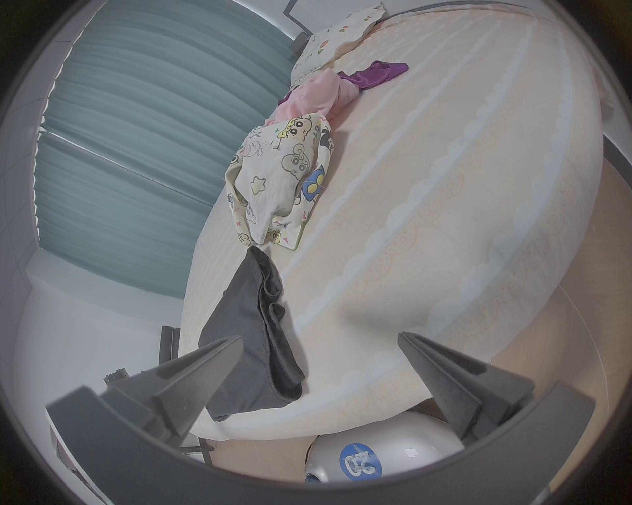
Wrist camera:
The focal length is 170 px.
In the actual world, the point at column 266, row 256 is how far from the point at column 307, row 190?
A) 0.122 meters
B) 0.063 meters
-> A) 0.122 meters
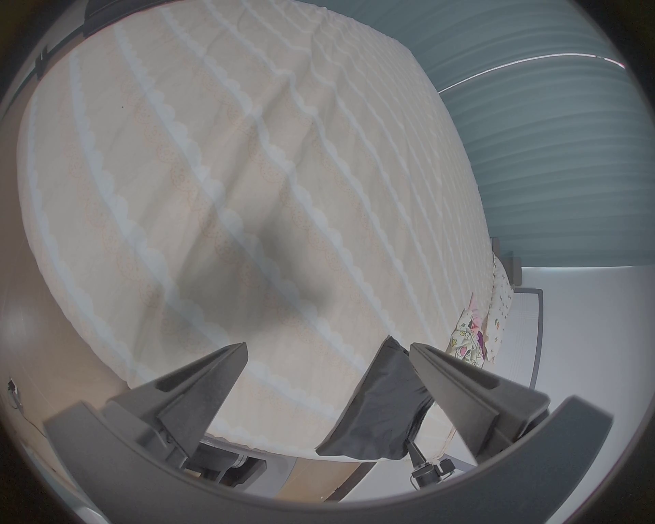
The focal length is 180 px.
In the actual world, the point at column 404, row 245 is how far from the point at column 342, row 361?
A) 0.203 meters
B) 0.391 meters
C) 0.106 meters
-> A) 0.203 meters
